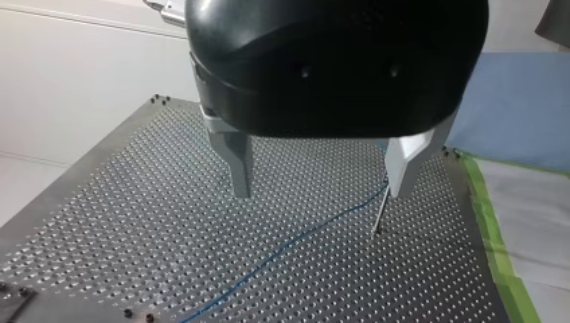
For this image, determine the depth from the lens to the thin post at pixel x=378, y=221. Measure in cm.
73.5 cm.

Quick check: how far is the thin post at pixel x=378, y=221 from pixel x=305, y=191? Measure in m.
0.161 m.

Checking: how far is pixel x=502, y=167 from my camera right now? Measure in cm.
102.7 cm.

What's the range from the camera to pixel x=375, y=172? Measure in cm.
91.7 cm.

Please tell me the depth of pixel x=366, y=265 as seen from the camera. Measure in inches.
26.2 in.

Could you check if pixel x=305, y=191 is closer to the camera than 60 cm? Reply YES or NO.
NO.

